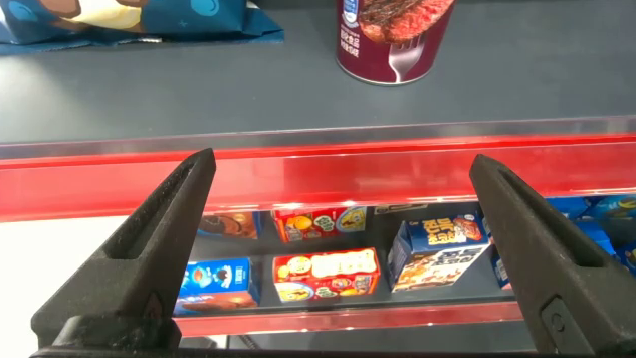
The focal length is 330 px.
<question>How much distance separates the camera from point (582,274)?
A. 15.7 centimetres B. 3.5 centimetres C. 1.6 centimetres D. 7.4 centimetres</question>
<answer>D.</answer>
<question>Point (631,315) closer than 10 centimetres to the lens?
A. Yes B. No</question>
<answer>A.</answer>
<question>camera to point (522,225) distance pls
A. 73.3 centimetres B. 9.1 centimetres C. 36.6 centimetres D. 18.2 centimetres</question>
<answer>B.</answer>
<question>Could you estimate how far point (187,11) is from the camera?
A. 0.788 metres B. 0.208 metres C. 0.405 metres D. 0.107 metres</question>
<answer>B.</answer>
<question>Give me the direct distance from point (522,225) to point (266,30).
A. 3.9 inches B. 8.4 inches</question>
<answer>B.</answer>
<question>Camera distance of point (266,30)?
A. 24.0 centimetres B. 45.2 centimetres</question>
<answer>A.</answer>
